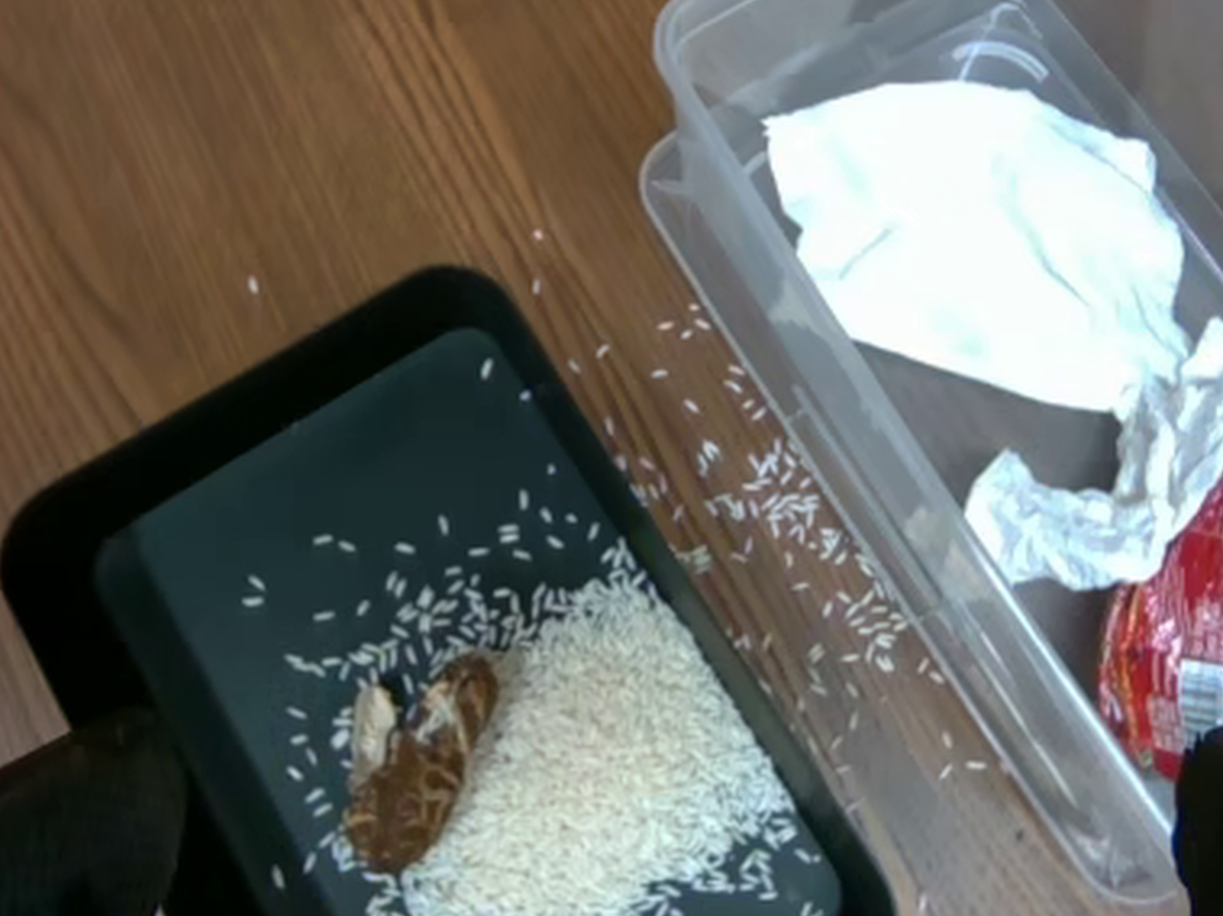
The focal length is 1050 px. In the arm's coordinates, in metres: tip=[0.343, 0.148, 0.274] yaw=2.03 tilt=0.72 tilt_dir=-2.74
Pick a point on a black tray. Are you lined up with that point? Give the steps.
Black tray: pixel (363, 440)
Spot straight below the gripper: (635, 705)
Error right in the image ≈ -0.102 m
Error up in the image ≈ 0.092 m
Image right, in the arm's axes = (cos(yaw), sin(yaw)) = (cos(2.03), sin(2.03)) = (-0.443, 0.896)
Image up, in the arm's axes = (-sin(yaw), cos(yaw)) = (-0.896, -0.443)
Move = error right * image right + error up * image up = -0.102 * (-0.443, 0.896) + 0.092 * (-0.896, -0.443) = (-0.037, -0.132) m
Goal = tip + move = (0.343, 0.148) + (-0.037, -0.132) = (0.306, 0.016) m
Length of the move = sqrt((-0.037)^2 + (-0.132)^2) = 0.137 m
Lined up (within 0.02 m)? 0.137 >= 0.02, so no
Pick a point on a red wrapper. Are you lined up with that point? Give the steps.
Red wrapper: pixel (1172, 672)
Spot straight below the gripper: (635, 705)
Error right in the image ≈ 0.184 m
Error up in the image ≈ 0.013 m
Image right, in the arm's axes = (cos(yaw), sin(yaw)) = (cos(2.03), sin(2.03)) = (-0.443, 0.896)
Image up, in the arm's axes = (-sin(yaw), cos(yaw)) = (-0.896, -0.443)
Move = error right * image right + error up * image up = 0.184 * (-0.443, 0.896) + 0.013 * (-0.896, -0.443) = (-0.093, 0.159) m
Goal = tip + move = (0.343, 0.148) + (-0.093, 0.159) = (0.250, 0.307) m
Length of the move = sqrt((-0.093)^2 + 0.159^2) = 0.184 m
Lined up (within 0.02 m)? 0.184 >= 0.02, so no
